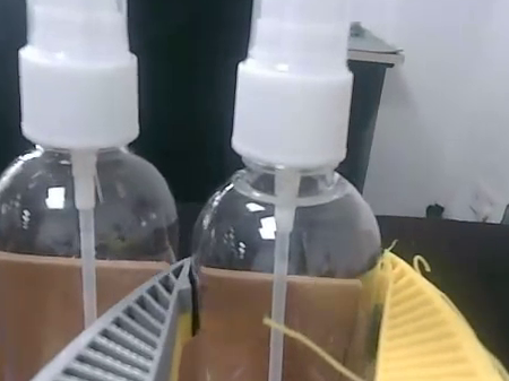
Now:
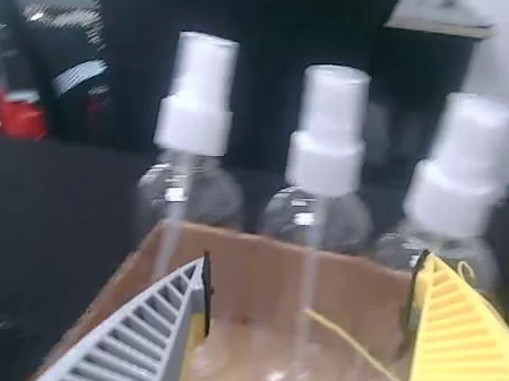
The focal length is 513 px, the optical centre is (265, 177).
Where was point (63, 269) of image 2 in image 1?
out of view
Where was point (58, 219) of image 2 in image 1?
out of view
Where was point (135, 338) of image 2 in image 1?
on the gripper
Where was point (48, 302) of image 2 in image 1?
out of view
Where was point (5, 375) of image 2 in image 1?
out of view
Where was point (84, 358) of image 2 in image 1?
on the gripper
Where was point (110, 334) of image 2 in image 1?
on the gripper
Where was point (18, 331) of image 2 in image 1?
out of view
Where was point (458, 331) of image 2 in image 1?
on the gripper
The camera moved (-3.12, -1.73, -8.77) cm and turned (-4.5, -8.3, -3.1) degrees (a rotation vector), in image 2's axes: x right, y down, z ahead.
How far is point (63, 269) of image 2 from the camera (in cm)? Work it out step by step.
Match in image 1: out of view, so can't triangulate
Depth ≈ 29.8 cm
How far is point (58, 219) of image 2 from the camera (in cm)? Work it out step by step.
Match in image 1: out of view, so can't triangulate
Depth ≈ 34.1 cm
